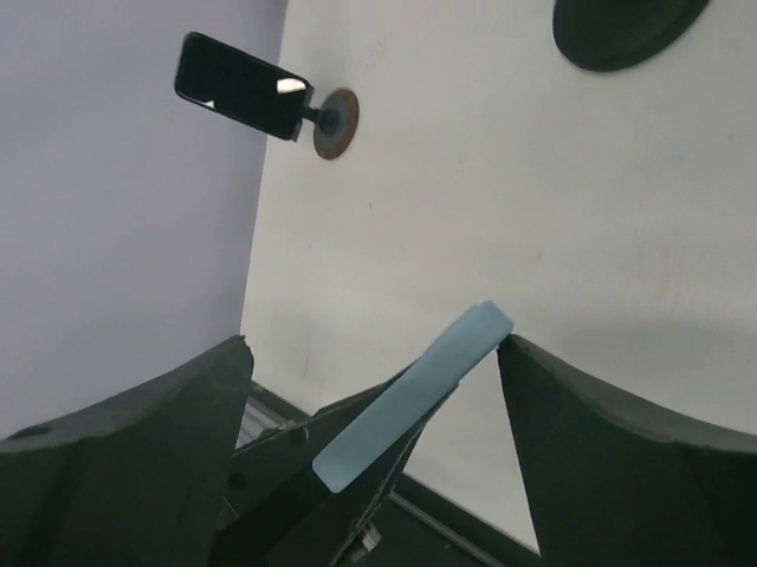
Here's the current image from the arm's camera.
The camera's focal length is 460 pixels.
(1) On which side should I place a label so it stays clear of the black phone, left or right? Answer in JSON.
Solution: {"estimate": "right"}
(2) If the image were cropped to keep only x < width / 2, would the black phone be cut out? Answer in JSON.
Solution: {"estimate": "no"}
